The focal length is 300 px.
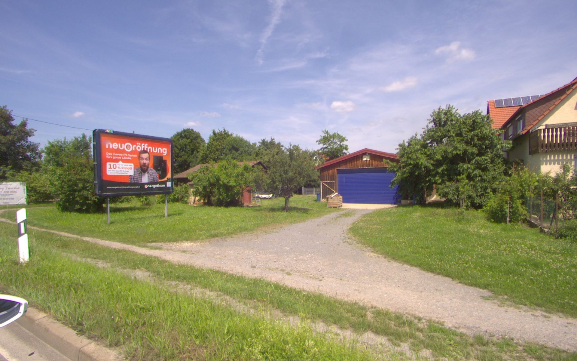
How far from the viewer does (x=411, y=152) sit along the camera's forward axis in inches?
783

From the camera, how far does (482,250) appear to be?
7.55 m

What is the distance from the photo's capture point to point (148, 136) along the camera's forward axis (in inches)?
576

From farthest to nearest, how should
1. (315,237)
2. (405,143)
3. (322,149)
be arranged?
(322,149)
(405,143)
(315,237)

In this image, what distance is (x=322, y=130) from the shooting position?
62120 millimetres

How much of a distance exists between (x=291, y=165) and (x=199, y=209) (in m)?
6.74

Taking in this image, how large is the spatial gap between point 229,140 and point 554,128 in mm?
44532

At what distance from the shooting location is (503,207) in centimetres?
1231

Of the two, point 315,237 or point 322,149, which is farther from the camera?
point 322,149

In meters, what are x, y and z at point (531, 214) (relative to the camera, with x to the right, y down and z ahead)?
(11.68, 1.29, 14.19)

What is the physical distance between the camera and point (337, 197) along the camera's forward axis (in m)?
25.6

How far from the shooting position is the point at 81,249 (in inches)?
333

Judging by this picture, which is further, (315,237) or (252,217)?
(252,217)

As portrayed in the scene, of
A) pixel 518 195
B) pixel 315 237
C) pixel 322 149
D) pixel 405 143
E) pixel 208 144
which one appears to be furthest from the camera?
pixel 322 149

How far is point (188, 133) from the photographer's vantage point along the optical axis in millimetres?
60783

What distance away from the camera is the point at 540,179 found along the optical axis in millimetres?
13131

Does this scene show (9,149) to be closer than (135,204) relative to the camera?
No

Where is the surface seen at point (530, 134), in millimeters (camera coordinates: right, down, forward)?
(14277, -2937, 17457)

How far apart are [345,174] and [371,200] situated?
350 centimetres

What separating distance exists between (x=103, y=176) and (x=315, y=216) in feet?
37.1

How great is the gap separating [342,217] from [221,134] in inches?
1680

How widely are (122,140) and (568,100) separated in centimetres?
2319

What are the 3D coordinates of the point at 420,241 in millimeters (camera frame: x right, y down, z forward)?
(3948, 1585, 8847)
